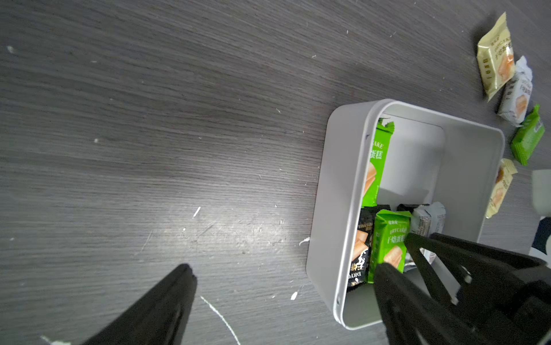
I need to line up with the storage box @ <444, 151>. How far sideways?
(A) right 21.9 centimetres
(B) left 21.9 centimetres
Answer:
A
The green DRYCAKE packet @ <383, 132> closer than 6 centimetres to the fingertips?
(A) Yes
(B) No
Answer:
B
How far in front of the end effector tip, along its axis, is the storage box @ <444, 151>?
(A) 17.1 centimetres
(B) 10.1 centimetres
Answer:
A
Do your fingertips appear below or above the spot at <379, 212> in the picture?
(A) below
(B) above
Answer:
A
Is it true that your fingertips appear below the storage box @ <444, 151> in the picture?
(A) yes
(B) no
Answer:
A
